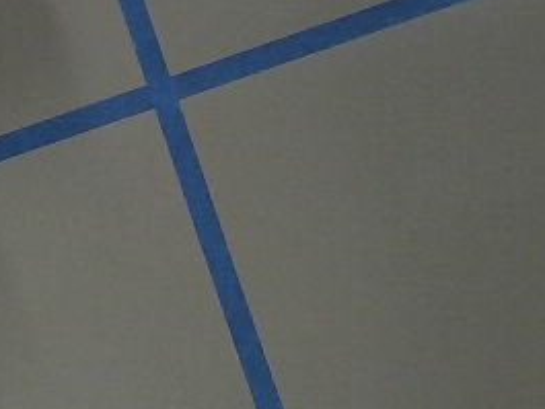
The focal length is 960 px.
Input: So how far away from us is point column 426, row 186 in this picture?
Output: About 38.1 centimeters from the camera.
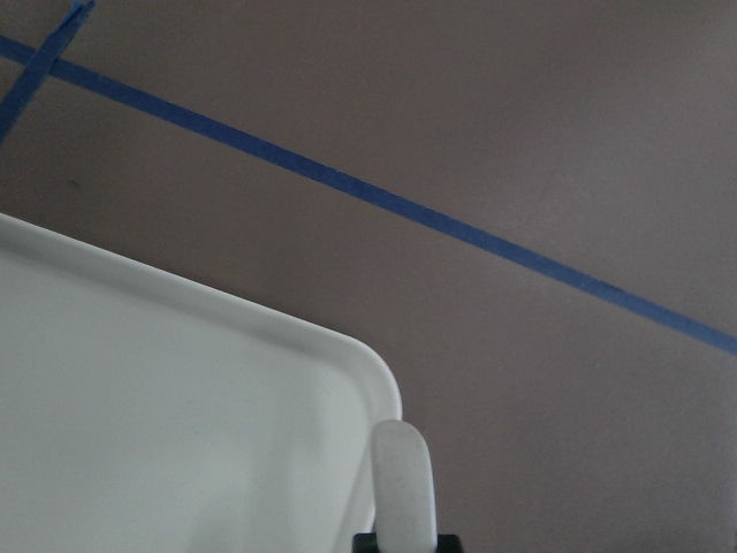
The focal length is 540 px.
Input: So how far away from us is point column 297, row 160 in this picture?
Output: About 26.3 centimeters from the camera.
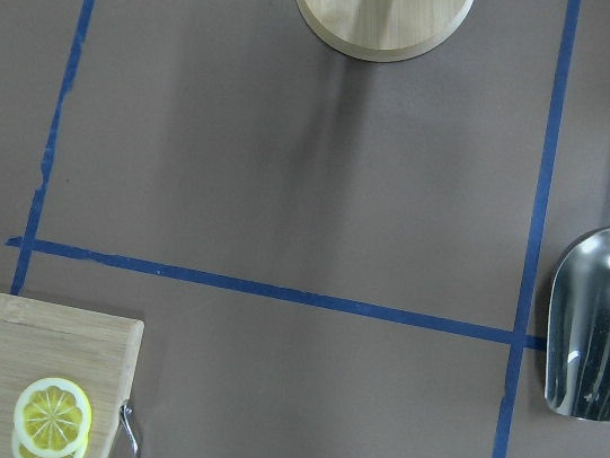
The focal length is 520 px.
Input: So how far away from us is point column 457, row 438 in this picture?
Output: About 39.0 centimeters from the camera.
